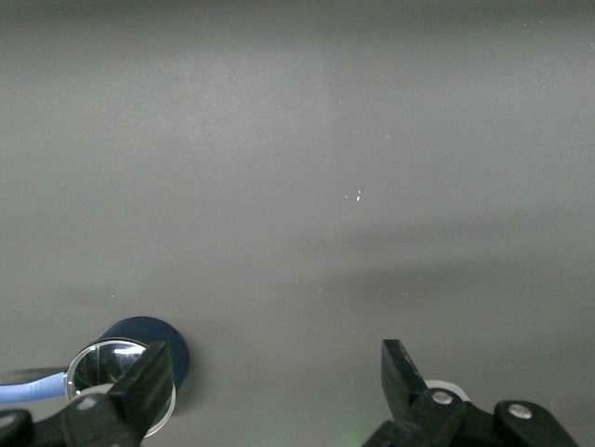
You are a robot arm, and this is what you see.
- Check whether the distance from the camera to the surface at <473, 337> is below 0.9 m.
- Yes.
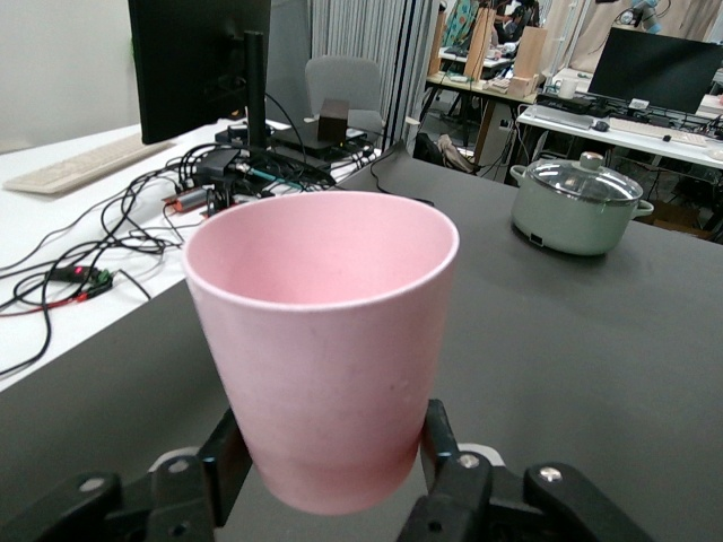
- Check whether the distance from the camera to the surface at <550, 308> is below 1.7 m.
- Yes.
